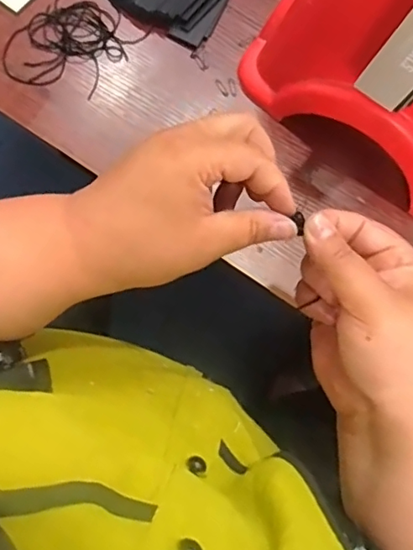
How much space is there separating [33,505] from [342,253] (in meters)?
0.18

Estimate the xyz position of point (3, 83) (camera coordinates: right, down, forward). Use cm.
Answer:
(-18.2, -17.2, 45.6)

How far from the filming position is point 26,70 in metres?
0.46

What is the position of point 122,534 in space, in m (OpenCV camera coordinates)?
(-0.031, 0.093, 0.205)

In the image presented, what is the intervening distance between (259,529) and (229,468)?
0.07 meters

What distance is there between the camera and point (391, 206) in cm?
48.1

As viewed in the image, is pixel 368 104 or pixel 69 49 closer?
pixel 368 104

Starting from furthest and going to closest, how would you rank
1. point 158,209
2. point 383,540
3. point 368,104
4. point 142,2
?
1. point 142,2
2. point 368,104
3. point 383,540
4. point 158,209

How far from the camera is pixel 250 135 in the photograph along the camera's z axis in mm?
286

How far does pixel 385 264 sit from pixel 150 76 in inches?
11.46

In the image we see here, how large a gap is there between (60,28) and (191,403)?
357mm

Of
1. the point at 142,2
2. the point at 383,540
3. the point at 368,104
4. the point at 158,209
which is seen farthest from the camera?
the point at 142,2

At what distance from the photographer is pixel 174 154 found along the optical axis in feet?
0.84

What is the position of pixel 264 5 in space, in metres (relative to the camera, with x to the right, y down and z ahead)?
(0.057, -0.269, 0.516)

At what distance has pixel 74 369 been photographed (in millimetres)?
340

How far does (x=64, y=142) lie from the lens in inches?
18.17

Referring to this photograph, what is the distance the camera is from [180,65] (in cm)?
48.7

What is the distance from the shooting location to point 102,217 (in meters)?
0.26

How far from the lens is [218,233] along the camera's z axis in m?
0.28

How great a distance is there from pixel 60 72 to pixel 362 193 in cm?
29.3

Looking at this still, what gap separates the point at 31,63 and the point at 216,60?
0.564ft

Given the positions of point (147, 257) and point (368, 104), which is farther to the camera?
point (368, 104)

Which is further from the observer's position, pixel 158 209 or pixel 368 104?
pixel 368 104
